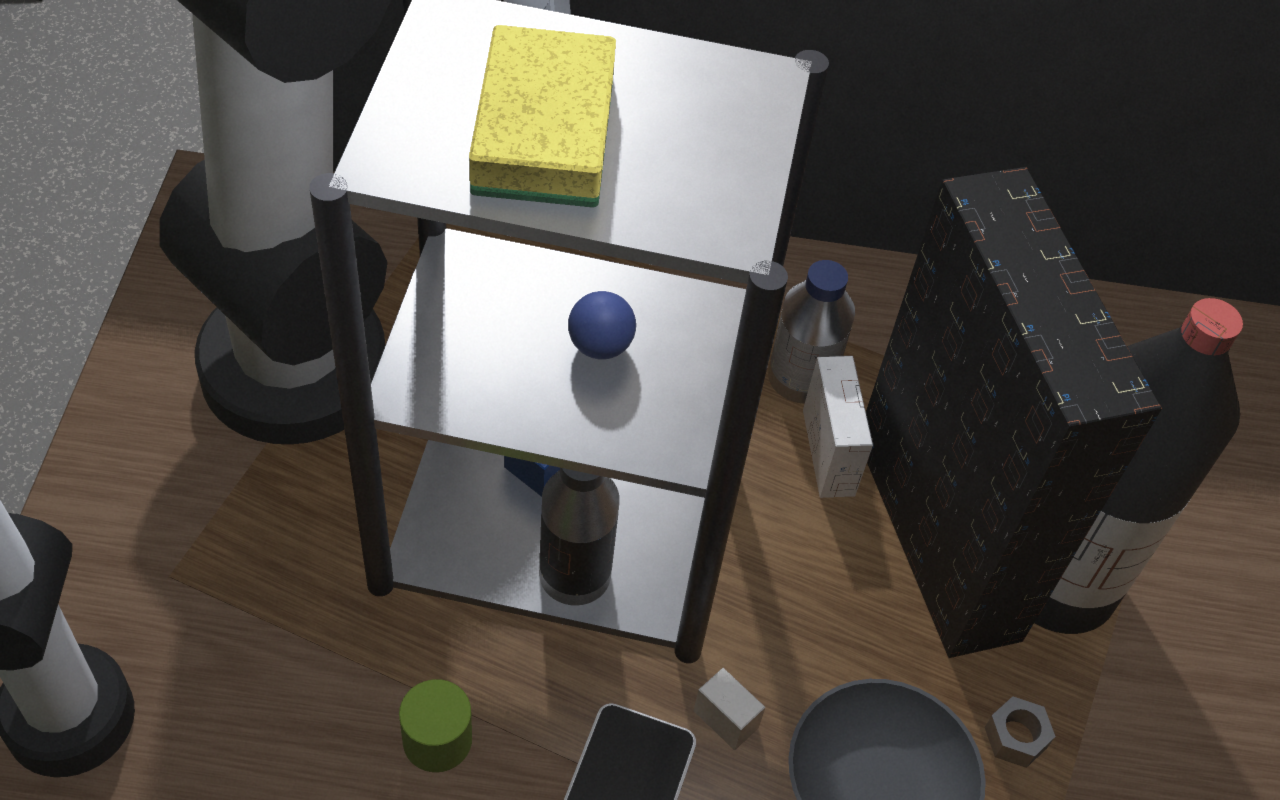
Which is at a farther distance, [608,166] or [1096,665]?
[1096,665]

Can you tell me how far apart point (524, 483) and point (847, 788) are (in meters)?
0.322

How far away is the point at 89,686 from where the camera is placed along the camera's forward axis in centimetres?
97.9

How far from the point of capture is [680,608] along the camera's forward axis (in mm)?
1095

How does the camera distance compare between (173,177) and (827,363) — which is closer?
(827,363)

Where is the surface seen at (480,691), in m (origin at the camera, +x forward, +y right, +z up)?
(1.057, -0.110, -0.201)

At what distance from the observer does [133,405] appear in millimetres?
1175

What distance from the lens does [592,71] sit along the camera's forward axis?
0.792 metres

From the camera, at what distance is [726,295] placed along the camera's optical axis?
3.306 ft

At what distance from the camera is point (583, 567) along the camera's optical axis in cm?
104.7

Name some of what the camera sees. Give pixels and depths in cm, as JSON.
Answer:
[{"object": "bottle", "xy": [811, 328], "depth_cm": 115.0}]

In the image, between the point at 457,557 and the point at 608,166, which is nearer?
the point at 608,166

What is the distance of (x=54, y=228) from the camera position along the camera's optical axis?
218.5cm

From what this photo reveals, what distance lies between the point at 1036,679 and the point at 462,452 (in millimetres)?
451

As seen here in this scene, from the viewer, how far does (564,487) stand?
0.997m

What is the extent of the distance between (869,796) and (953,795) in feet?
0.183

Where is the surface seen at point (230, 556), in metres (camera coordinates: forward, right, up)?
(1.104, -0.294, -0.112)

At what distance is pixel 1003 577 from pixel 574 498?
286 millimetres
